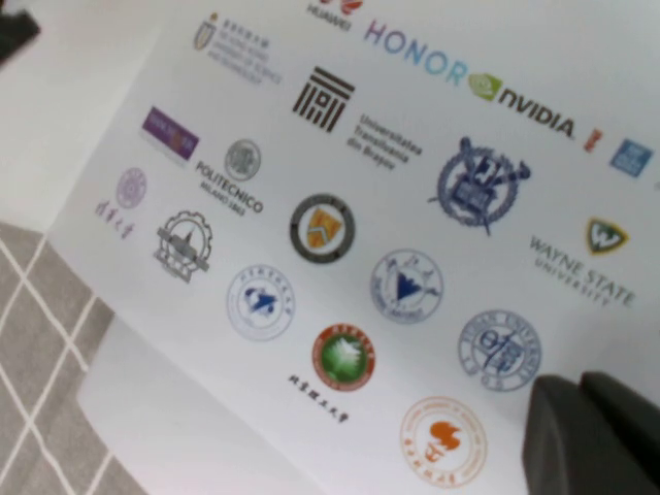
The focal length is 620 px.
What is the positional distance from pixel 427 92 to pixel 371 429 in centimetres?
7.8

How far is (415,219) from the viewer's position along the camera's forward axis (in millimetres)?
142

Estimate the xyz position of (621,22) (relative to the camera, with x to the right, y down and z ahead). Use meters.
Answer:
(0.056, -0.046, 0.121)

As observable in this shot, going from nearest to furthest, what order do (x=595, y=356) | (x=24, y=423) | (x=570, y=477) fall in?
1. (x=570, y=477)
2. (x=595, y=356)
3. (x=24, y=423)

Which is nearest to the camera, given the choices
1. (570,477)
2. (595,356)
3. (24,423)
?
(570,477)

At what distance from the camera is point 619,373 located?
4.62 inches

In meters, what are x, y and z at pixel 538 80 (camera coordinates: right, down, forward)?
(0.043, -0.037, 0.129)

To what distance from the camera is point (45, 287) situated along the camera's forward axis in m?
0.25

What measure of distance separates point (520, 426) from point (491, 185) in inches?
1.97

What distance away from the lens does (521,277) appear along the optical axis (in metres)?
0.13

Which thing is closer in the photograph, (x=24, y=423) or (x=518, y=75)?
(x=518, y=75)

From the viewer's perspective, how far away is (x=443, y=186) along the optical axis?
0.14 m

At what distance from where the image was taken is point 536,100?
0.424 ft

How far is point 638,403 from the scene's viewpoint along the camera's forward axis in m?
0.10

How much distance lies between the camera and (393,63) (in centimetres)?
14.8

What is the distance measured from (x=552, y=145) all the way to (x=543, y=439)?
58 mm

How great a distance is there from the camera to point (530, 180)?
0.422ft

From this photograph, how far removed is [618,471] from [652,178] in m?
0.06

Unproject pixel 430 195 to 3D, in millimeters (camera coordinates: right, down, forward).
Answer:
(23, -15, 140)

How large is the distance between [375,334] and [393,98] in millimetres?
55

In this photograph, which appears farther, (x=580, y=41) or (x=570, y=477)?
(x=580, y=41)
